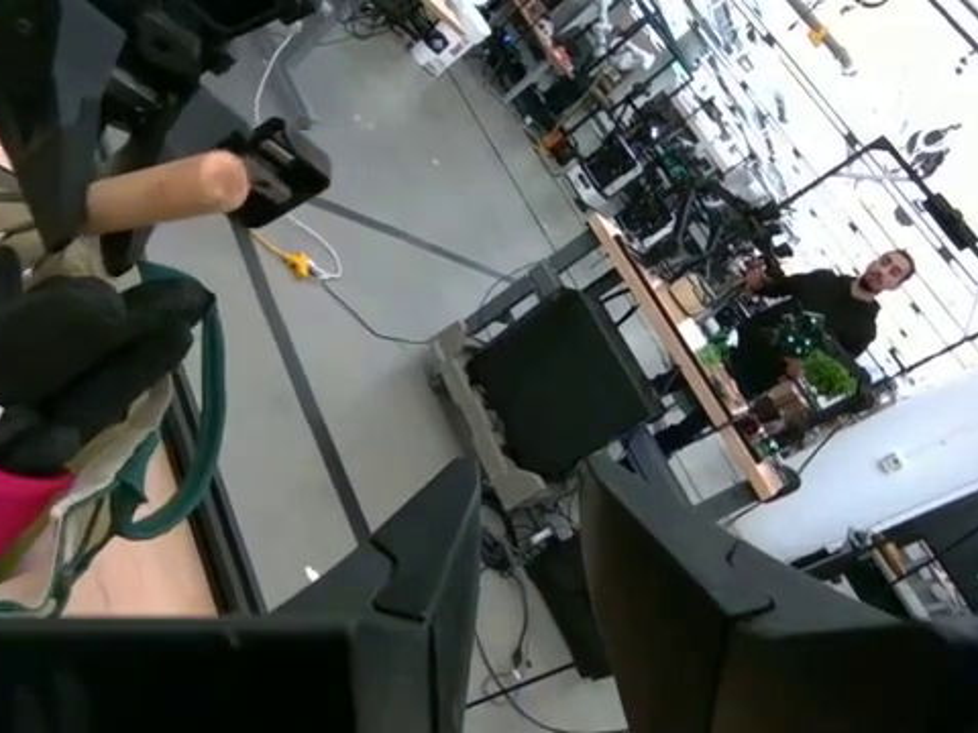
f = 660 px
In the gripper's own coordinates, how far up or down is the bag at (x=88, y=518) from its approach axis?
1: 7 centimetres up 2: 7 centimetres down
2
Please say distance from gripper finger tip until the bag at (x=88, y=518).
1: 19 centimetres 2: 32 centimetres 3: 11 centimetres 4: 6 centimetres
1
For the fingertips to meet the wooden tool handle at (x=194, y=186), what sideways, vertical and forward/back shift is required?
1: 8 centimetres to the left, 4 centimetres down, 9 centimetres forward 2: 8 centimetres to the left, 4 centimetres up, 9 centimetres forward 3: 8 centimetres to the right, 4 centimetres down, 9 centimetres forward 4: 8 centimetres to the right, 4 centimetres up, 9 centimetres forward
2
